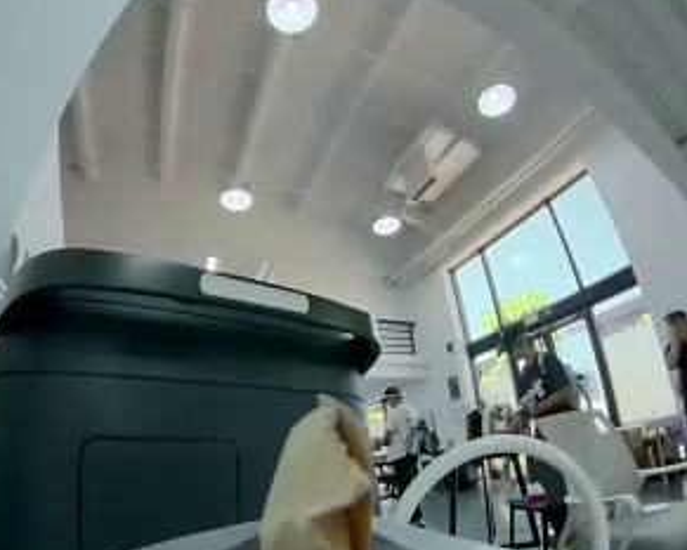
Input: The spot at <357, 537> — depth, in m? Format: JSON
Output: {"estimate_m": 0.06}
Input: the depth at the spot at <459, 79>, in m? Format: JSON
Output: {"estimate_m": 4.54}
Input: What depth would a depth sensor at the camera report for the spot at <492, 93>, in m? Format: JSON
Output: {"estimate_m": 4.33}
